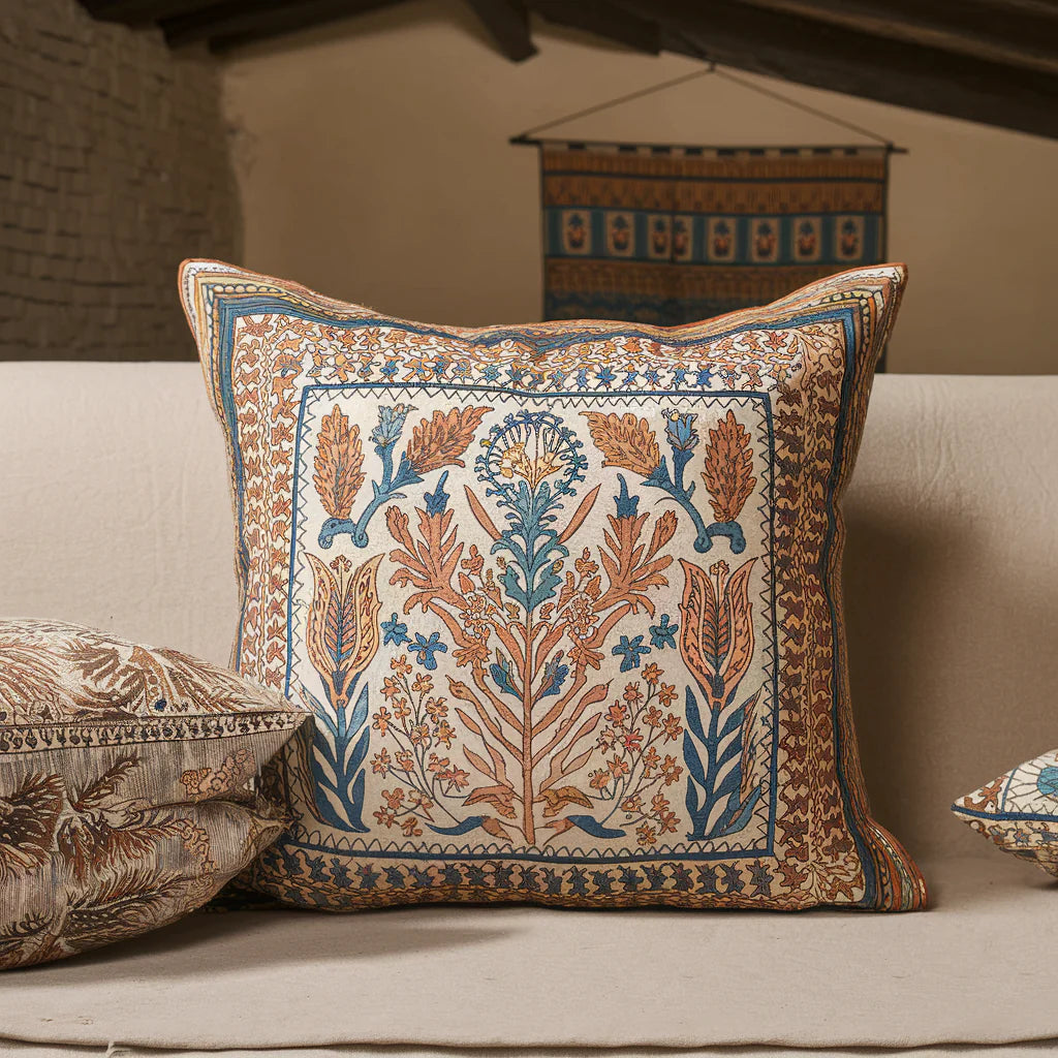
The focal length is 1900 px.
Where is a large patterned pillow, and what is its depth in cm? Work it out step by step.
Position in the image: (552, 600)
Endpoints: (181, 288), (922, 880)
Size in pixels = √((922 - 181)² + (880 - 288)²) = 948 px
Actual size ≈ 66.0 cm
Distance = focal length · actual size / size in pixels = 1900 · 66.0 / 948 = 132.3 cm
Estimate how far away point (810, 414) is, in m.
1.35
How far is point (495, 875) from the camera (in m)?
1.32
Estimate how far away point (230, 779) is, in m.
1.26
